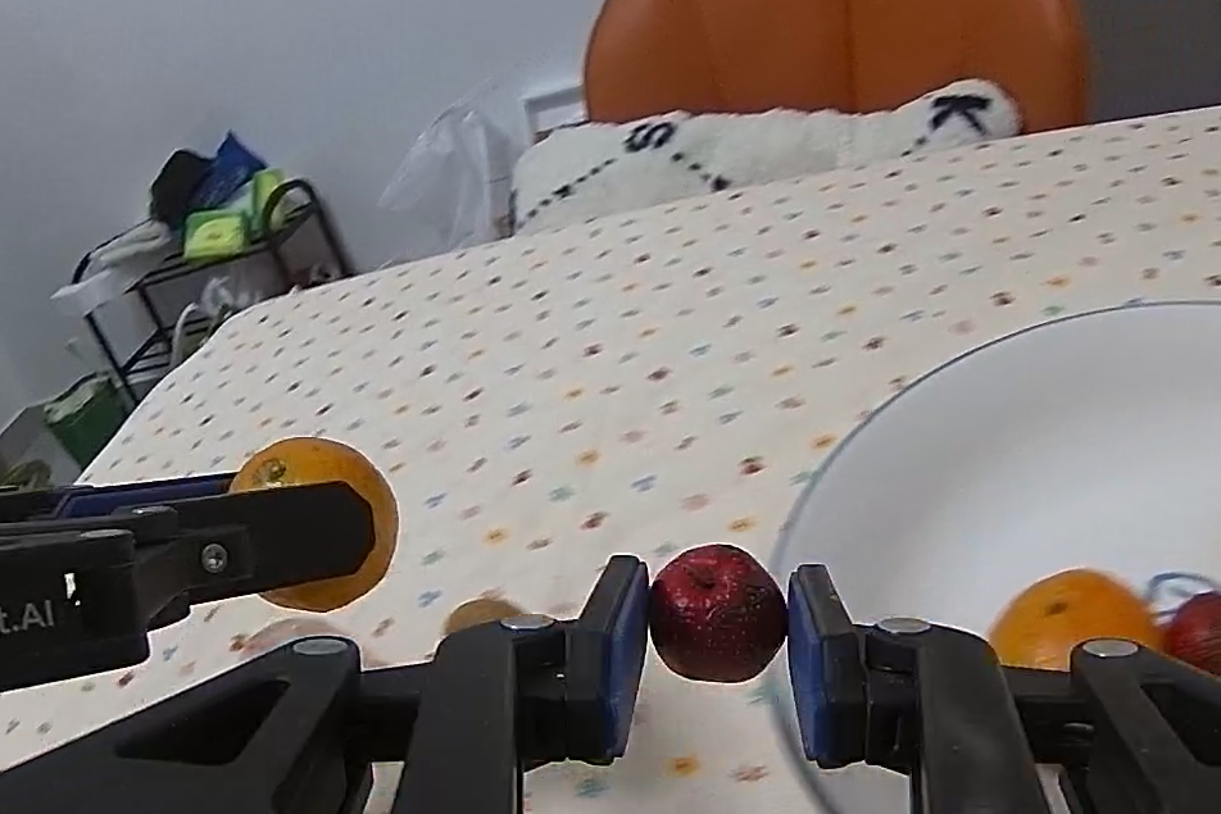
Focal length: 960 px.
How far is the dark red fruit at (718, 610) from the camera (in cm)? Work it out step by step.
Physical size ≈ 2.0 cm
Edges: (718, 544), (718, 682)
Apparent size = 682 − 544 = 138 px
Distance from the camera = focal length × physical size / apparent size = 960 × 2.0 / 138 = 13.9 cm
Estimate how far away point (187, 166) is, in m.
1.736
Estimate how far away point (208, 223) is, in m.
1.702
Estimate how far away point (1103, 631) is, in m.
0.181
